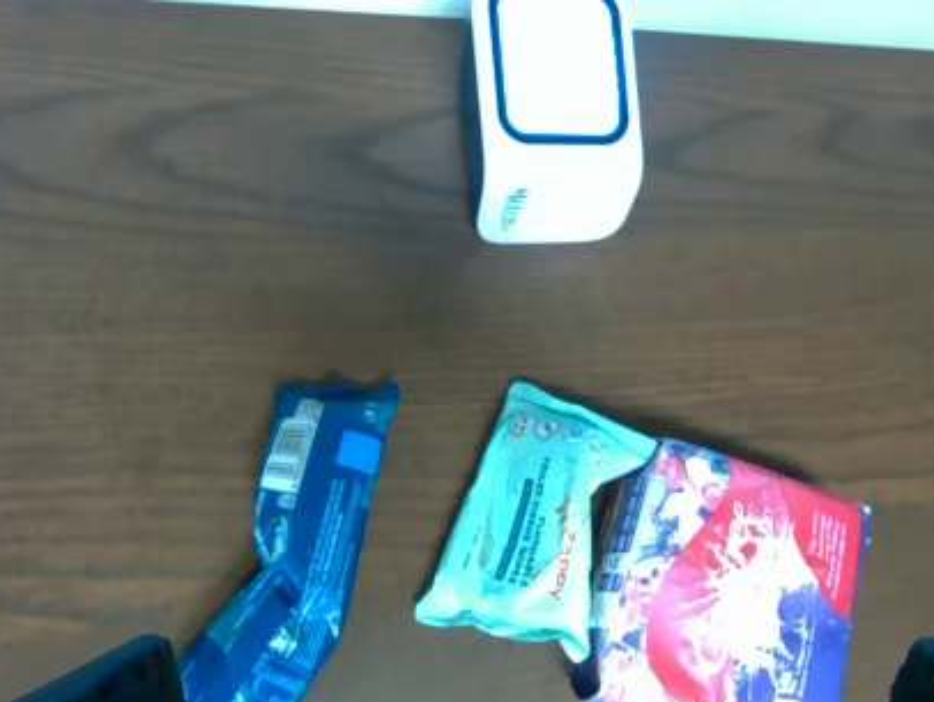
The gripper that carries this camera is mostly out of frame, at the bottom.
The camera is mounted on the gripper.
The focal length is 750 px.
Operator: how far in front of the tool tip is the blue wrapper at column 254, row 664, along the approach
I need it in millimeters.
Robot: 155 mm
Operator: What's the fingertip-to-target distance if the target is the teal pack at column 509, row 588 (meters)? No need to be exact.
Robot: 0.24 m
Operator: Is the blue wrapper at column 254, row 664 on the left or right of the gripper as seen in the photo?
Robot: left
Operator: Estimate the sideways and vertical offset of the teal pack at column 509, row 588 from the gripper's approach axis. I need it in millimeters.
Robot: 10 mm left; 144 mm down
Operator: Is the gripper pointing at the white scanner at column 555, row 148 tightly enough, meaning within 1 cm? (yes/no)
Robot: no
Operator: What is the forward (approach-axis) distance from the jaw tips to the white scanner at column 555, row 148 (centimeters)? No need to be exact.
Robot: 33 cm
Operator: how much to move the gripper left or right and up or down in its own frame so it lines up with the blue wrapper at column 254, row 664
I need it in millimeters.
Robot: 112 mm left; 150 mm down
